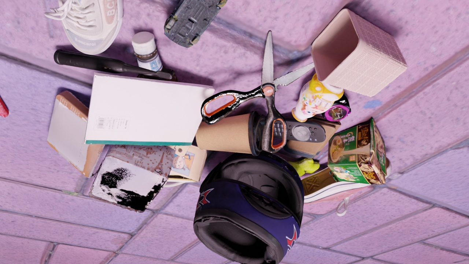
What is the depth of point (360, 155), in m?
0.698
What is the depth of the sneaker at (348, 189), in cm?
84.0
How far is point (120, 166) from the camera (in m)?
0.652
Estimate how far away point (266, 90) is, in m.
0.585
